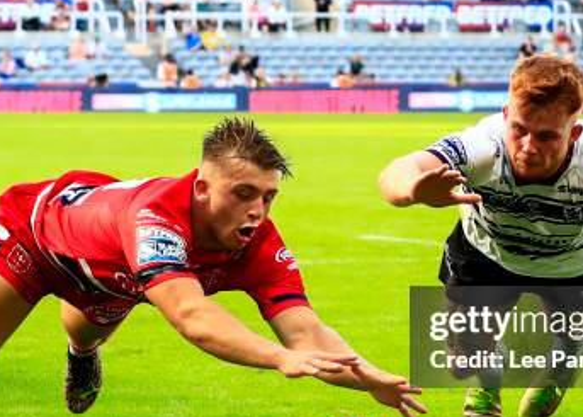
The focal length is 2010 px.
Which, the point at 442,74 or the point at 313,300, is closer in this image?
the point at 313,300

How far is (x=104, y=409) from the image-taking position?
34.7 feet

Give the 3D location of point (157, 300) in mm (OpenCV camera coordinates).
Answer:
(-489, 334, 7334)

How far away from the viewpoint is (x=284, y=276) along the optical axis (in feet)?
26.5

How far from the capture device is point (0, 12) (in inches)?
2134

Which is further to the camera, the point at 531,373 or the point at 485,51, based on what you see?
the point at 485,51

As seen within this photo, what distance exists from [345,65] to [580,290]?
4674 centimetres

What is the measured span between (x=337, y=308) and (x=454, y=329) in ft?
13.5

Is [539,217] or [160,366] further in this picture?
[160,366]

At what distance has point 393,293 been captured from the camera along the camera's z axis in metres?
15.6

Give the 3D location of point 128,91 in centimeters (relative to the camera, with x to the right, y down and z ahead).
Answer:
(-426, -306, 5256)

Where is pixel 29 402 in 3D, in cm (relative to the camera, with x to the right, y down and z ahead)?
(-139, 103, 1072)

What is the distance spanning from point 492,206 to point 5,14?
45813mm

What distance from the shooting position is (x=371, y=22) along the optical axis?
58646 mm

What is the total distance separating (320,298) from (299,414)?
4.81m

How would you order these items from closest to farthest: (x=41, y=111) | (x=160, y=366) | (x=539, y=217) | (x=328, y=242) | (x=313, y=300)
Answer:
(x=539, y=217)
(x=160, y=366)
(x=313, y=300)
(x=328, y=242)
(x=41, y=111)

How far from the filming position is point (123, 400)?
428 inches

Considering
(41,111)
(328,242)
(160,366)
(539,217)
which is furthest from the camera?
(41,111)

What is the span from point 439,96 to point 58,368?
1625 inches

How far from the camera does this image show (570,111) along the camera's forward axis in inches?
338

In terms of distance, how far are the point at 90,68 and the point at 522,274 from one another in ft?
146

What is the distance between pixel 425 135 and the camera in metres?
38.0

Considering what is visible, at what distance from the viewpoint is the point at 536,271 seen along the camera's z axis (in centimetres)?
1007
